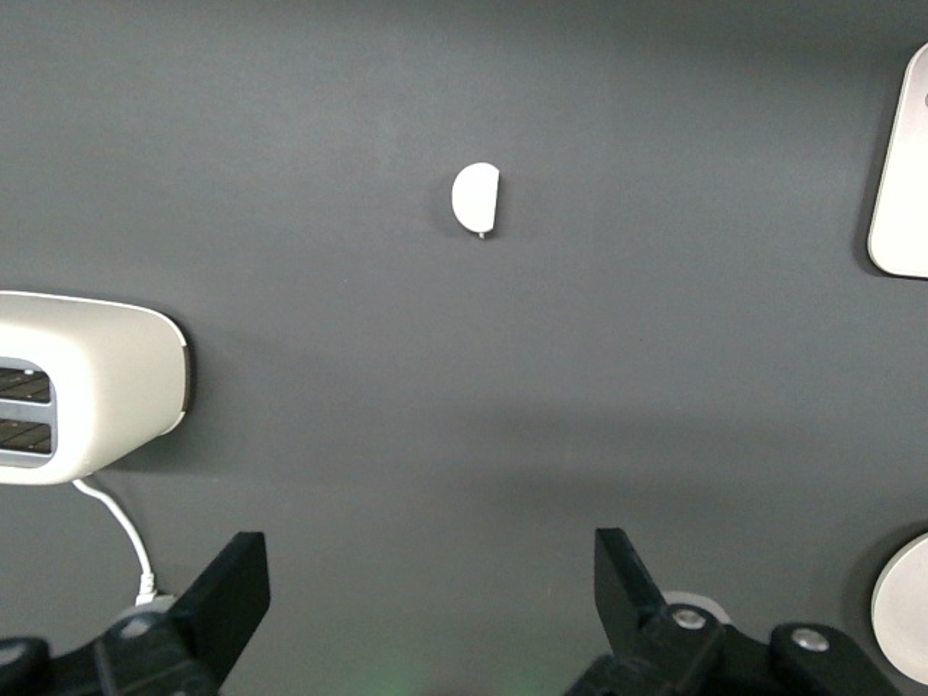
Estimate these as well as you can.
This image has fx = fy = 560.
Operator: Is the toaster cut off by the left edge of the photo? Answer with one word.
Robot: Yes
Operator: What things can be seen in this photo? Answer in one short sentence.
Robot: A white toaster with a cord, a small white half-round piece, parts of other white objects and two black gripper fingers are on or above a grey surface.
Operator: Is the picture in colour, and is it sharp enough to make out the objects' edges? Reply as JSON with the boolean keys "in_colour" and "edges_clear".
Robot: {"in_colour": true, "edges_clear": true}
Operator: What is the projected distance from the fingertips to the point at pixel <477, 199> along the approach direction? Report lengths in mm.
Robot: ~381 mm
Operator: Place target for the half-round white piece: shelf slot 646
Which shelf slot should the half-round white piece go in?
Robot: Shelf slot 646
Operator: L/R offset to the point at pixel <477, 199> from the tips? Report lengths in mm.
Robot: 18 mm right
